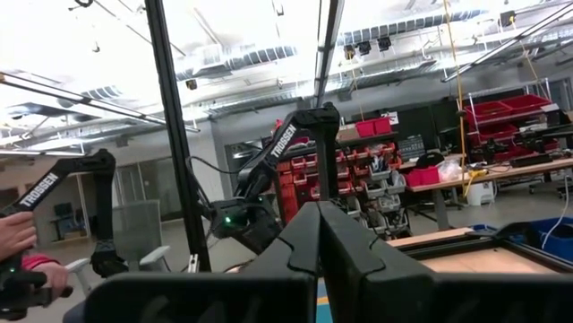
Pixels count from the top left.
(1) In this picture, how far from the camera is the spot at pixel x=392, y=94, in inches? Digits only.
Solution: 187.1
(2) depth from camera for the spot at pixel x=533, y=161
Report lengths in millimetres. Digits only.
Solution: 2291
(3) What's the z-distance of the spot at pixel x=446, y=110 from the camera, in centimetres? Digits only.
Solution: 452.6
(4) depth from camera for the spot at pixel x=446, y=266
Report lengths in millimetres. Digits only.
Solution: 628
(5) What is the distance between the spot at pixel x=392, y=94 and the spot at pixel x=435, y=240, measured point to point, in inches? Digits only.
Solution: 174.2
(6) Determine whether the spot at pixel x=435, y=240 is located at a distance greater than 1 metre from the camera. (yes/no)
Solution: no
